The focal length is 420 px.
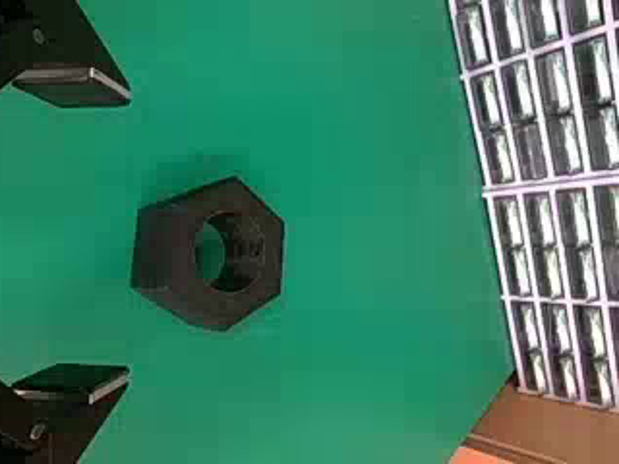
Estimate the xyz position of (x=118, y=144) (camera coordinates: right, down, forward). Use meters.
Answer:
(-0.121, -0.056, 0.269)

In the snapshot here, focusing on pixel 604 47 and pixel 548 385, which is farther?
pixel 548 385

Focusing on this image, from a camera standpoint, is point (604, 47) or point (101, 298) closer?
point (101, 298)

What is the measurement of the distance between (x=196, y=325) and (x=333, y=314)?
0.148 m

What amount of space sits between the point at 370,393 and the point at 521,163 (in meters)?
0.365

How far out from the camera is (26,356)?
229mm

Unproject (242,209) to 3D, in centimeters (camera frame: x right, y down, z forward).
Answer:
(-4.3, -1.4, 27.0)

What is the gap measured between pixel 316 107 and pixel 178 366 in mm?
250

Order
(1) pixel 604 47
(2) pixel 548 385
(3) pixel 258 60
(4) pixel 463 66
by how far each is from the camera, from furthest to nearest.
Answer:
(2) pixel 548 385 > (4) pixel 463 66 > (1) pixel 604 47 > (3) pixel 258 60

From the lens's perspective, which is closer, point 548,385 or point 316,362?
point 316,362

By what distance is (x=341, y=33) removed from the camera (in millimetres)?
418

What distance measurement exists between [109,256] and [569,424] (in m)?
0.618

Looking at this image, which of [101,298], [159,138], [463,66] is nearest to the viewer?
[101,298]

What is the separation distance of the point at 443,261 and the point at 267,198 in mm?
279

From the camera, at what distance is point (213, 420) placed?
0.301 meters

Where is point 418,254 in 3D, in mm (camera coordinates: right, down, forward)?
(128, 26, 487)

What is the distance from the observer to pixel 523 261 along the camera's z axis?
0.584 meters

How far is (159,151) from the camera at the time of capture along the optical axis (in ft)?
0.938

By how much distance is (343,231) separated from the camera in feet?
1.321

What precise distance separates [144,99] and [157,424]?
0.215 metres

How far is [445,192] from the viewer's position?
534 millimetres

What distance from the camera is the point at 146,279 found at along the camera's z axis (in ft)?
0.828

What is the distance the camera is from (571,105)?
0.489m
